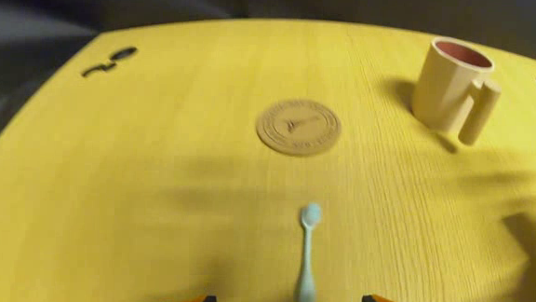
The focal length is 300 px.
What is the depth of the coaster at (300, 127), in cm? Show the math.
Real size ≈ 9.2 cm
Edge pixels: (255, 128), (341, 128)
Apparent size = 341 − 255 = 86 px
Depth = focal length × real size ÷ apparent size = 300 × 9.2 ÷ 86 = 32.1 cm
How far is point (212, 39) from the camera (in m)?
0.452
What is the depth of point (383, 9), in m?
0.470
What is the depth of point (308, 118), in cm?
32.4
